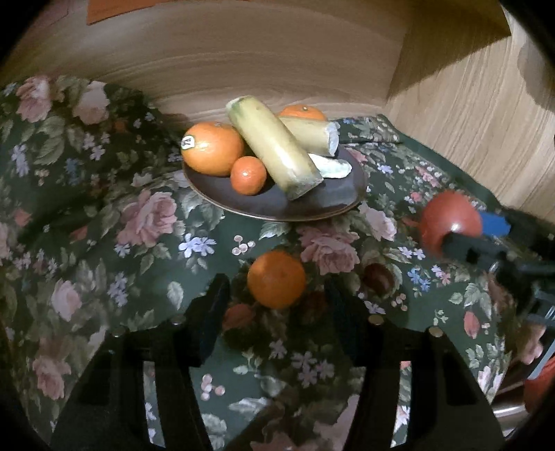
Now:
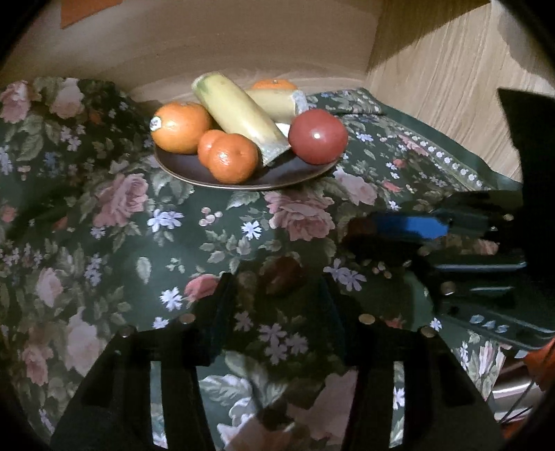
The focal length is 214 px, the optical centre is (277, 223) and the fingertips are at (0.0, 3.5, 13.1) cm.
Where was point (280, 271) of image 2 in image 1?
[311, 304]
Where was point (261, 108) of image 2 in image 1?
[295, 138]
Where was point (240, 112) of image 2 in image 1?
[276, 141]
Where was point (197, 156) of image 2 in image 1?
[229, 180]
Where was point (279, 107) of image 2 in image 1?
[312, 138]
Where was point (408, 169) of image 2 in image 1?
[423, 202]
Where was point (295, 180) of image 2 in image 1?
[326, 214]
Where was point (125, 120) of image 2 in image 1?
[150, 131]
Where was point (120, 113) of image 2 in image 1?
[145, 123]
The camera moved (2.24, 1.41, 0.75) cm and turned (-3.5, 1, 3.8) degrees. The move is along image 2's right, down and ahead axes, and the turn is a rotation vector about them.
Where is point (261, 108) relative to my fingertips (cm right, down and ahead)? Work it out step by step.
Match in image 1: (295, 138)
Lens distortion: too large to triangulate
Depth ≈ 16.8 cm
Right of the camera ≈ -1.4 cm
Down from the camera ≈ -10.1 cm
Offset = (right, down, depth) − fingertips = (-1.4, -10.1, 16.8) − (0.0, 3.5, 13.1) = (-1.4, -13.6, 3.7) cm
Is that point where the fingertips would close? no
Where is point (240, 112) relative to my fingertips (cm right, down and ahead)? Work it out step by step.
Match in image 1: (276, 141)
Lens distortion: too large to triangulate
Depth ≈ 15.7 cm
Right of the camera ≈ -3.0 cm
Down from the camera ≈ -9.1 cm
Offset = (right, down, depth) − fingertips = (-3.0, -9.1, 15.7) − (0.0, 3.5, 13.1) = (-3.0, -12.6, 2.6) cm
Is that point where the fingertips would close? no
